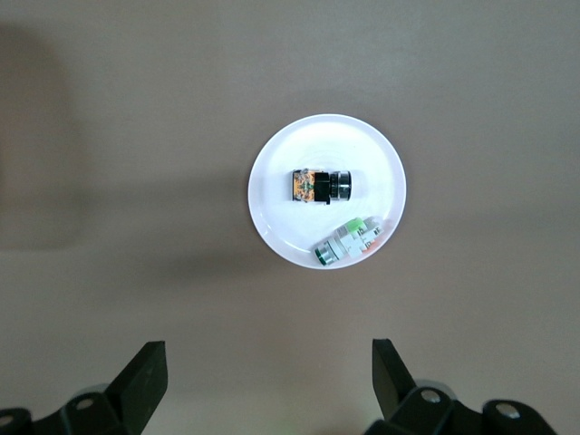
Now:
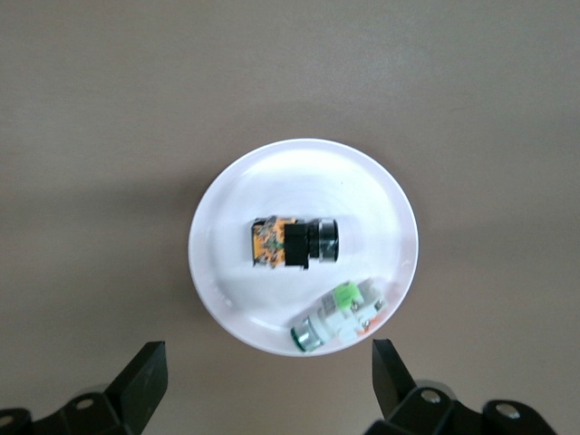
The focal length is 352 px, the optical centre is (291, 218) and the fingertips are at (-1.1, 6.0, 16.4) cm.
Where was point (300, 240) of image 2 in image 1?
[325, 184]
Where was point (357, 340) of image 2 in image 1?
[362, 258]
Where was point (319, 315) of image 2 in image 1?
[335, 239]
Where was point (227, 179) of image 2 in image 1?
[275, 142]
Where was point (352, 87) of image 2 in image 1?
[364, 79]
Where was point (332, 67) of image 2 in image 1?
[351, 65]
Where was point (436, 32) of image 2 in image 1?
[423, 43]
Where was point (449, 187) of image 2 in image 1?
[430, 153]
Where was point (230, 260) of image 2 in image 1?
[275, 199]
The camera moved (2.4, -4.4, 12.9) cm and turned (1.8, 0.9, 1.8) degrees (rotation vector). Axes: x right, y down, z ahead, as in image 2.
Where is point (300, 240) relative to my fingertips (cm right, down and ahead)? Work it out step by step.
Match in image 1: (325, 184)
Lens distortion: small
Without the rotation = (325, 184) rotated by (-1.8, -0.9, -1.8) degrees = (318, 194)
Shift in y = 194 - 240 = -46 px
Pixels from centre = 194 - 218 = -24 px
Depth = (focal length · move down - pixels from centre · move ahead) / shift = (352 · (-4.4) - (-24) · 12.9) / (-46) = (-1548.8 - (-309.6)) / (-46) = -1239.2 / (-46) = 26.9 cm
Right of the camera = (x - centre x) · depth / focal length = (300 - 291) · 26.9 / 352 = 0.7 cm
Down from the camera = (y - centre y) · depth / focal length = (240 - 218) · 26.9 / 352 = 1.7 cm
From the fingertips = (right, down, depth) - fingertips = (0.7, 1.7, 26.9) - (-1.1, 6.0, 16.4) = (1.8, -4.3, 10.5) cm
Between the fingers? no
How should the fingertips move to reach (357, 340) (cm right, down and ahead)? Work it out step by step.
Match in image 1: (362, 258)
Lens distortion: small
Without the rotation = (362, 258) rotated by (-1.8, -0.9, -1.8) degrees = (358, 267)
Shift in y = 267 - 340 = -73 px
Pixels from centre = 267 - 218 = 49 px
Depth = (focal length · move down - pixels from centre · move ahead) / shift = (352 · (-4.4) - 49 · 12.9) / (-73) = (-1548.8 - 632.1) / (-73) = -2180.9 / (-73) = 29.9 cm
Right of the camera = (x - centre x) · depth / focal length = (357 - 291) · 29.9 / 352 = 5.6 cm
Down from the camera = (y - centre y) · depth / focal length = (340 - 218) · 29.9 / 352 = 10.4 cm
From the fingertips = (right, down, depth) - fingertips = (5.6, 10.4, 29.9) - (-1.1, 6.0, 16.4) = (6.7, 4.4, 13.5) cm
Between the fingers? no
